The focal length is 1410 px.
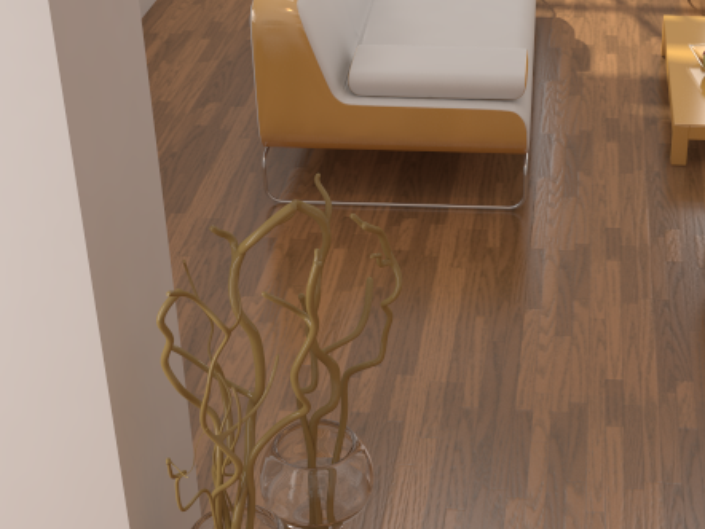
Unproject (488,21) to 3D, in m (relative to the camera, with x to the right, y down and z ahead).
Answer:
(0.46, -0.82, 4.76)

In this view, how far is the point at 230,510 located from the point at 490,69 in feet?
7.20

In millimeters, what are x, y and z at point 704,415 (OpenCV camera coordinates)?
(861, 371, 3406)

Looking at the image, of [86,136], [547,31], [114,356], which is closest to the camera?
[86,136]

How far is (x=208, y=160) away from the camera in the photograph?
473 cm

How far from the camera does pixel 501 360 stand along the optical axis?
365cm

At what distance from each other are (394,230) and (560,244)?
503mm

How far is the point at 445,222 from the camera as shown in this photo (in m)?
4.30

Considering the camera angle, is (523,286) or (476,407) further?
(523,286)

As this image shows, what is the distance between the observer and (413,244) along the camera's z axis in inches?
165

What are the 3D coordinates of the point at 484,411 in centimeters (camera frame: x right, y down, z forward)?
(32, 36, 346)

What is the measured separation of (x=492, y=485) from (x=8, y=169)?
5.25ft

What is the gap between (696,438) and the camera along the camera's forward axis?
10.9ft

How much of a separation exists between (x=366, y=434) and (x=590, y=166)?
1577 mm

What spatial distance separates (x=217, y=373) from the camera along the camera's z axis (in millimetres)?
2220

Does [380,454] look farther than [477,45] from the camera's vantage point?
No

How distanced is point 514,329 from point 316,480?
4.72ft

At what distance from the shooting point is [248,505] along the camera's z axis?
7.60ft

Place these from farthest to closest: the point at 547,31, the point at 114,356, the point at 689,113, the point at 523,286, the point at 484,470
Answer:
1. the point at 547,31
2. the point at 689,113
3. the point at 523,286
4. the point at 484,470
5. the point at 114,356

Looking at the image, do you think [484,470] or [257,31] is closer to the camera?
[484,470]

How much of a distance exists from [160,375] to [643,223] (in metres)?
2.22

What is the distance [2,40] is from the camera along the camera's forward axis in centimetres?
188

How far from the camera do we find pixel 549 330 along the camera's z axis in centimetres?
376
